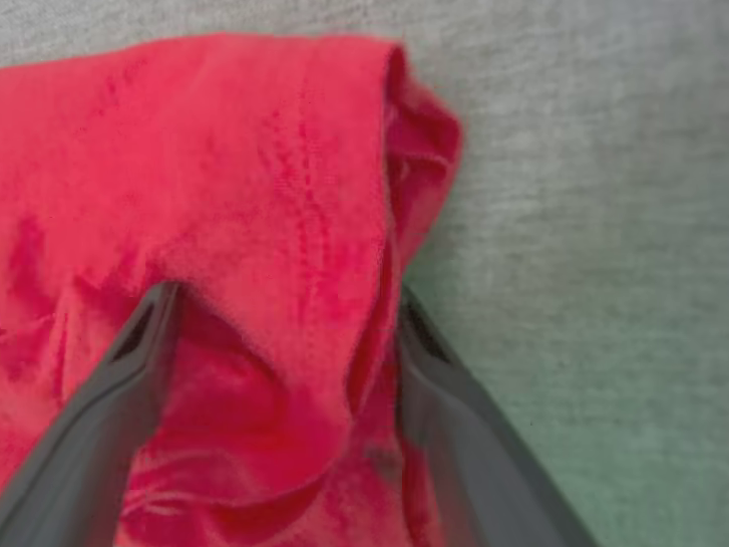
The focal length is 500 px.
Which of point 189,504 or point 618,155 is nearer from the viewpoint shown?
point 618,155

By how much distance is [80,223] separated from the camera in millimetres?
111

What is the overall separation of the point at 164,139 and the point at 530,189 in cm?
7.1

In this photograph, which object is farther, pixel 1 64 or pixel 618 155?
pixel 1 64

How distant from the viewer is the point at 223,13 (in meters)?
0.10

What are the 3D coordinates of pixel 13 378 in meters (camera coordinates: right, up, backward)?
(-0.093, -0.028, -0.117)

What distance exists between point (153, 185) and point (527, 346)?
0.08 m

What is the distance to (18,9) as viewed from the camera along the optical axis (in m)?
0.12

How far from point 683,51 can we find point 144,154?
9.9 centimetres

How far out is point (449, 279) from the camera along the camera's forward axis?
0.315 ft

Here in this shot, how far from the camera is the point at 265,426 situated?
0.10 metres

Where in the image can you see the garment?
(234, 162)

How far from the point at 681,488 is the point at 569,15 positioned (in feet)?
0.26

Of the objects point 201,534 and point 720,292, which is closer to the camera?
point 720,292

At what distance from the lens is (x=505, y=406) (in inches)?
3.81

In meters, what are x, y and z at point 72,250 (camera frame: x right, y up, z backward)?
(-0.073, 0.006, -0.113)

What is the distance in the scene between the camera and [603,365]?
9.2 cm

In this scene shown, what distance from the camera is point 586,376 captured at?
0.09 meters
